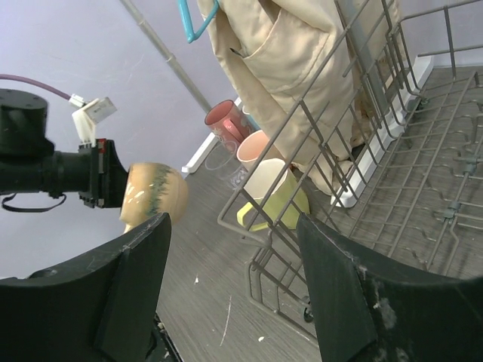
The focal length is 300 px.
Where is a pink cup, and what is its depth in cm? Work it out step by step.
Position in the image: (225, 120)
Edges: (216, 136), (240, 112)
Apparent span = √((240 − 216)² + (136 − 112)²) = 34 px
Real span ≈ 7.9 cm
Distance from the camera = focal length × real span ÷ apparent span = 300 × 7.9 ÷ 34 = 69.7 cm
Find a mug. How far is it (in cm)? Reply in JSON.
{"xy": [269, 169], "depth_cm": 49.0}
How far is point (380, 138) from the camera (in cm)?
50.0
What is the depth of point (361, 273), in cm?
7.6
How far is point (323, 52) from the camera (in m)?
0.340
